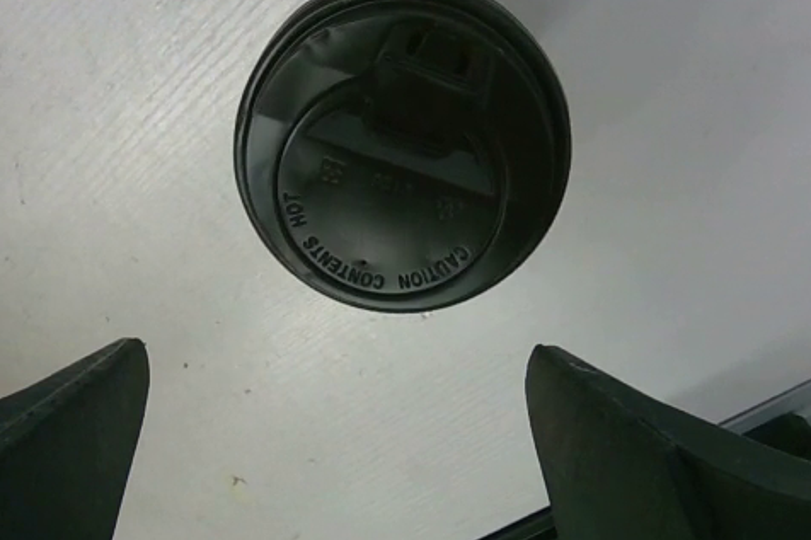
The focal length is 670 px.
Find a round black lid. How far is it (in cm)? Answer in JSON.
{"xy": [406, 128], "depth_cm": 16.7}
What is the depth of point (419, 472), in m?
0.355
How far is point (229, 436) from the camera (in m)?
0.361
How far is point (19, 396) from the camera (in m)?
0.105
